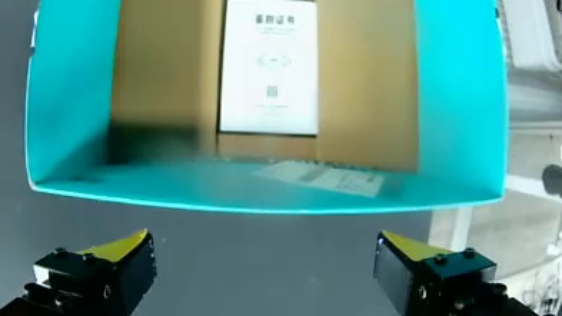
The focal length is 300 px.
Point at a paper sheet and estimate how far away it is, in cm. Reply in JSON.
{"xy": [269, 65], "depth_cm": 34.6}
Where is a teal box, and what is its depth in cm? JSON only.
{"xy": [52, 79], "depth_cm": 21.9}
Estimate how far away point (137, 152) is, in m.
0.34
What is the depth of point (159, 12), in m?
0.34
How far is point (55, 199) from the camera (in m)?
0.35
